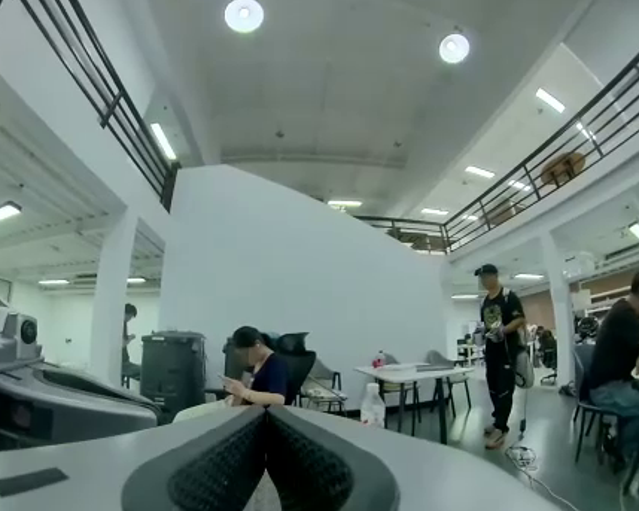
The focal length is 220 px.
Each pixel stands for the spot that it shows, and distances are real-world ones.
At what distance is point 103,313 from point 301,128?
571.4 centimetres

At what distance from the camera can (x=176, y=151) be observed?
16.668 feet

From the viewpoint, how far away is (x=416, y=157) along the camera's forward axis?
6143 mm

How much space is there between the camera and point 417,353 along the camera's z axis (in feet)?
9.331

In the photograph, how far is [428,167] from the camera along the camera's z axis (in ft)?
19.449

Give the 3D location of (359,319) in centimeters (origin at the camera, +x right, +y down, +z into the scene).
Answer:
(52.0, 78.4, 278.3)

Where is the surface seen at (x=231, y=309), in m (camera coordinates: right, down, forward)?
(-1.023, 0.620, 2.450)

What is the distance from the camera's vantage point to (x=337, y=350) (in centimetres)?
256.9

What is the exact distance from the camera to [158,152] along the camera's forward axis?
2.761m

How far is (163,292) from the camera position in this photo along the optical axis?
7.665 ft

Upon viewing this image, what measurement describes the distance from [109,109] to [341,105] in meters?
4.653

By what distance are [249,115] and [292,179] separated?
8.081ft

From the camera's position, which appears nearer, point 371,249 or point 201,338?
point 201,338

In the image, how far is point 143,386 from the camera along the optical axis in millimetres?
1398

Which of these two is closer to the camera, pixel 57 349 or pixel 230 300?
pixel 230 300

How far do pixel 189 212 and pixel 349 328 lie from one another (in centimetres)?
265.6

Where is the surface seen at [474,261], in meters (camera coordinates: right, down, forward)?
(3.249, 0.027, 4.512)

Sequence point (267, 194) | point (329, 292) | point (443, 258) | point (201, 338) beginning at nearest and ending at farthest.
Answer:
point (201, 338), point (329, 292), point (267, 194), point (443, 258)

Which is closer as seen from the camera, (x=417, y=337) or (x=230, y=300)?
(x=230, y=300)

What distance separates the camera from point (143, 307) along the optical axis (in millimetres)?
4041

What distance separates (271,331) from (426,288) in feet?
7.482

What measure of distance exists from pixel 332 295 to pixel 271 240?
104.8 centimetres

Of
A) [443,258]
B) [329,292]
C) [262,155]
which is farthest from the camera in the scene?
[262,155]
